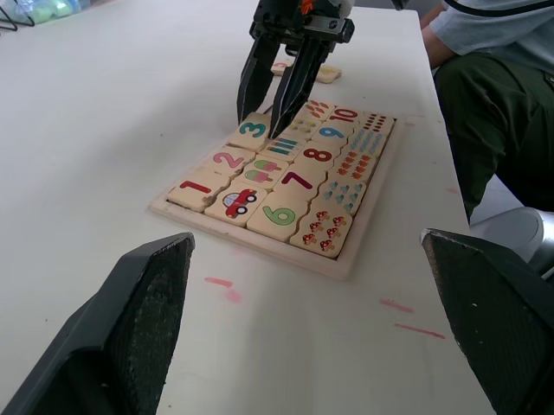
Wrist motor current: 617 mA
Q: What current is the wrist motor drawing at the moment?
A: The wrist motor is drawing 617 mA.
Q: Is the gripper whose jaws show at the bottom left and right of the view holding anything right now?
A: No, there is nothing between its jaws.
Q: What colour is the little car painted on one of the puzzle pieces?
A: Red, with some blue
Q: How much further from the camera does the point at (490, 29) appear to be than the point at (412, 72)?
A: 31.0cm.
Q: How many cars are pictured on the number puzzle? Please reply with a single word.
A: One
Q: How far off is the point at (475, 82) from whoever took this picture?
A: 65.9cm.
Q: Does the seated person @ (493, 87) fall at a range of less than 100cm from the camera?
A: Yes.
